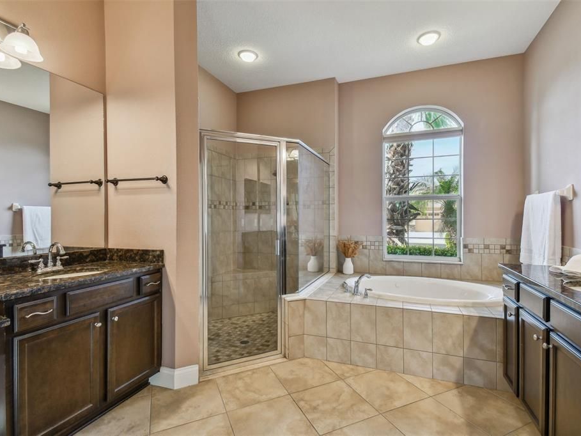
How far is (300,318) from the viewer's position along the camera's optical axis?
2564 mm

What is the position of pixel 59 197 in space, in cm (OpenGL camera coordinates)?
(-157, 14, -203)

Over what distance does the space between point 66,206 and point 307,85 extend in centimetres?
285

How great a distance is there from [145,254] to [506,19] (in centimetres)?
351

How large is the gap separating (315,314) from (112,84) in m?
2.45

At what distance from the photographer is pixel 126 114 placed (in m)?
2.23

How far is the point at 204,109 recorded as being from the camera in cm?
328

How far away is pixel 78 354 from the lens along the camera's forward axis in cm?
160

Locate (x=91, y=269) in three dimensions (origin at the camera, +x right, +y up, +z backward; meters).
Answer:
(-1.28, -0.33, -1.93)

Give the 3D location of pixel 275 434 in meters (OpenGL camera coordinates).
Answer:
(-0.08, -1.20, -1.65)

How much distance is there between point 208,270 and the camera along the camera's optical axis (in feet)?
7.89

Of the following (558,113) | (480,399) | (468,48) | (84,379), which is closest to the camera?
(84,379)

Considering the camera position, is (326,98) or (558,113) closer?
(558,113)

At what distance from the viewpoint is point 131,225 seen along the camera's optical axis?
7.28 feet

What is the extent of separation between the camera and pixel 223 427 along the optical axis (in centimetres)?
170

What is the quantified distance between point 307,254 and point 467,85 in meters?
2.55

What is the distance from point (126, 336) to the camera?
1876mm

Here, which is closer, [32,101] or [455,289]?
[32,101]

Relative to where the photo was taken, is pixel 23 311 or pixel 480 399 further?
pixel 480 399

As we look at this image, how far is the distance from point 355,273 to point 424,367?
4.59 feet

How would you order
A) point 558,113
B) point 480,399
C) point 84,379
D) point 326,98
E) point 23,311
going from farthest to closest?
point 326,98 → point 558,113 → point 480,399 → point 84,379 → point 23,311

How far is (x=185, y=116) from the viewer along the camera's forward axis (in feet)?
7.04

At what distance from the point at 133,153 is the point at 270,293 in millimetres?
1636
